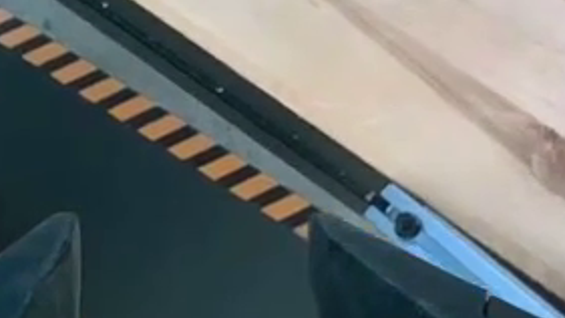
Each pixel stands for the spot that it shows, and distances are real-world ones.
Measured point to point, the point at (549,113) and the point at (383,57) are 68 mm apart.
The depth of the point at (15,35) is 1097 mm.
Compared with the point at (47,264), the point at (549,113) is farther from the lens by 208 mm.
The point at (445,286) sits 86 mm from the camera.
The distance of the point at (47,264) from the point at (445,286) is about 49 mm.
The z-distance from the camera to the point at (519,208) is 292 mm.
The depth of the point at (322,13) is 285 mm.
